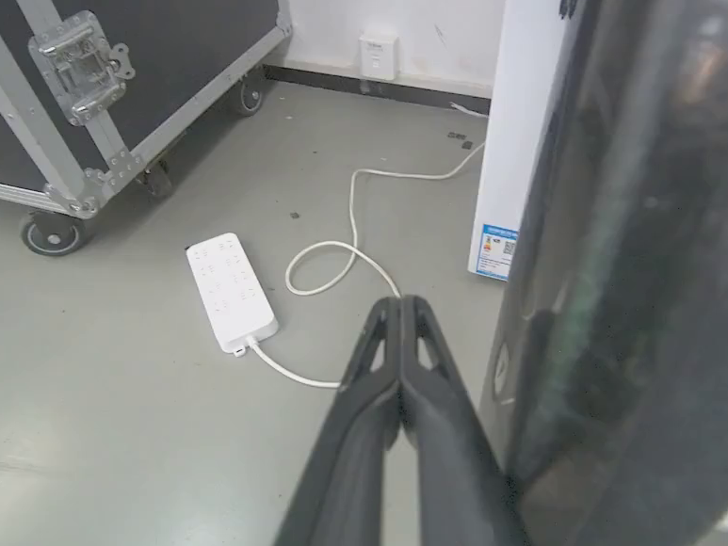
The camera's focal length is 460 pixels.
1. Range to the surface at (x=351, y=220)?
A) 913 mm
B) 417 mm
A)
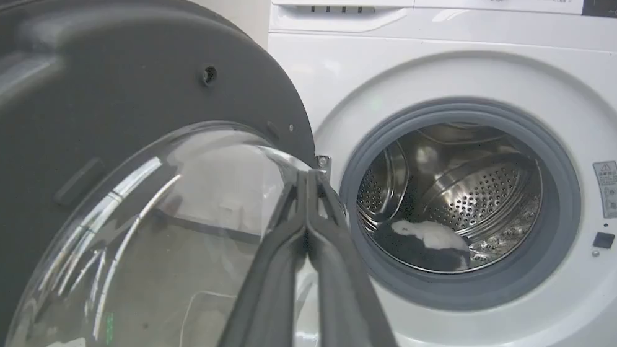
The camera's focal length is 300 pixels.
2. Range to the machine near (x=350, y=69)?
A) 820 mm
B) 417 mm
B)
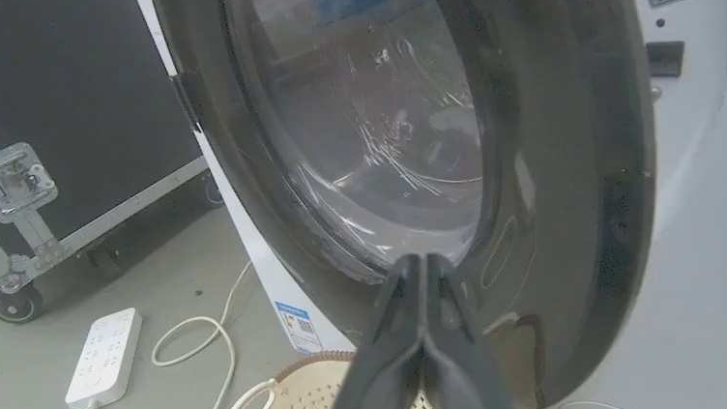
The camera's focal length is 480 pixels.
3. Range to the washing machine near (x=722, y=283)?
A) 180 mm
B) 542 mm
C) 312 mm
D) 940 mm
C)
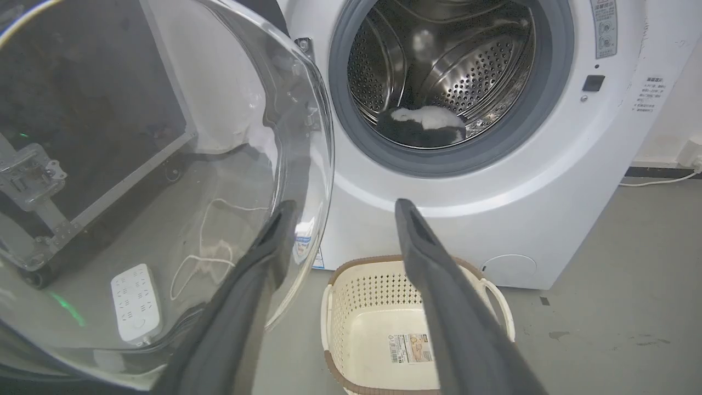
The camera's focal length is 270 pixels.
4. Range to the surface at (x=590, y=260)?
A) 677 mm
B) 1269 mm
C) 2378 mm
A)
